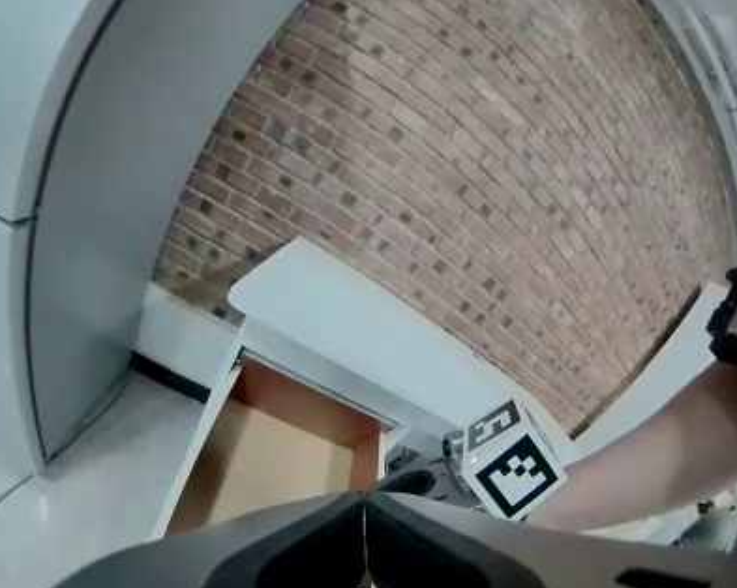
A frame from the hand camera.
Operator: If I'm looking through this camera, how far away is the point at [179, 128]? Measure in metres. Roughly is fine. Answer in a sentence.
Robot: In camera coordinates, the point at [179, 128] has a depth of 0.56 m.
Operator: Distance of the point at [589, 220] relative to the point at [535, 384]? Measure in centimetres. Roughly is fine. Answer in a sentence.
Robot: The estimated distance from the point at [589, 220] to the point at [535, 384] is 78 cm.
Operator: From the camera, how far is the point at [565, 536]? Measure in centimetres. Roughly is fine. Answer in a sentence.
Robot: From where the picture was taken, the point at [565, 536] is about 5 cm away.
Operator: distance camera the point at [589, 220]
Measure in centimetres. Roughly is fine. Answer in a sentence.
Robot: The camera is separated from the point at [589, 220] by 98 cm.
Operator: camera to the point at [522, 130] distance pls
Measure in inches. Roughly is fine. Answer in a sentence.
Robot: The point at [522, 130] has a depth from the camera of 34 in.
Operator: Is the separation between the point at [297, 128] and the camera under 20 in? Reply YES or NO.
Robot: NO
